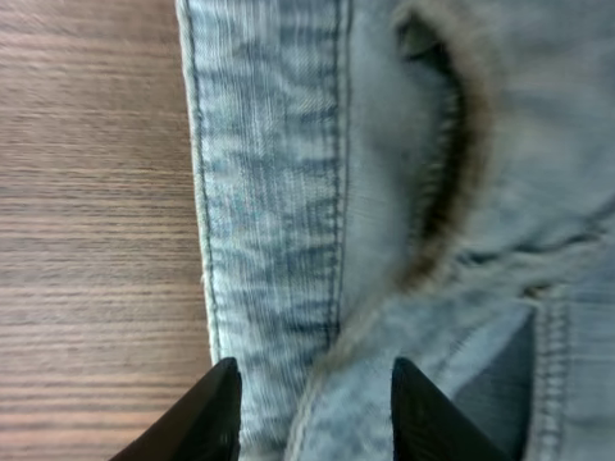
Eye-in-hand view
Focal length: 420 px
> Distance the end effector must still advance to draw even with the denim?
About 44 mm
> left or right of the gripper, the denim?
Right
